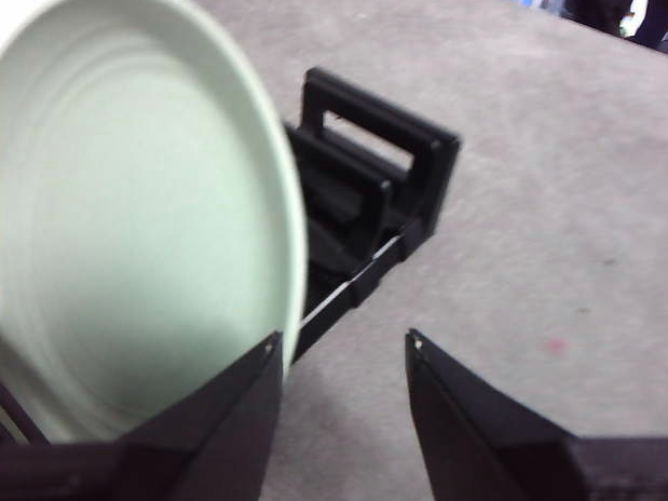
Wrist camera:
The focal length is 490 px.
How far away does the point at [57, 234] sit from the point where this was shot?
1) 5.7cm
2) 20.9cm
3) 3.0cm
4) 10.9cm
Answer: 2
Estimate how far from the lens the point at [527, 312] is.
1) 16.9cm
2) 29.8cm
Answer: 2
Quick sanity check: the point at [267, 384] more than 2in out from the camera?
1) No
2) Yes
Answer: 2
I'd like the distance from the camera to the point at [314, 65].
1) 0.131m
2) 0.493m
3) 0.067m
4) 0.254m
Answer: 2
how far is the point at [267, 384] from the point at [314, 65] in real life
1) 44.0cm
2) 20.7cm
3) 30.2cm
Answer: 1
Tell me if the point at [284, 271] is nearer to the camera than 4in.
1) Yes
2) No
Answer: 2
